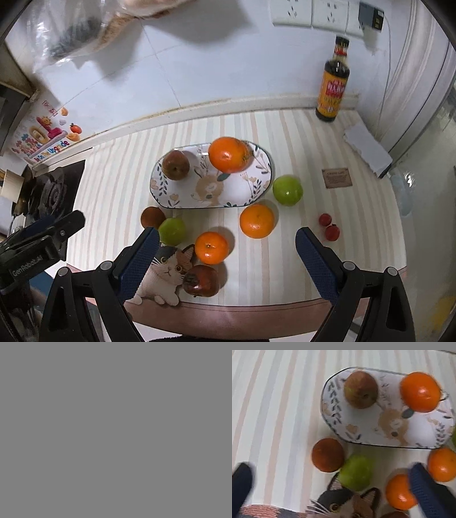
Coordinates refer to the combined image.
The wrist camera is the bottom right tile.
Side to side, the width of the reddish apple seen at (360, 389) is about 2.4 inches.
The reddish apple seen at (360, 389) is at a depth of 12.8 inches.
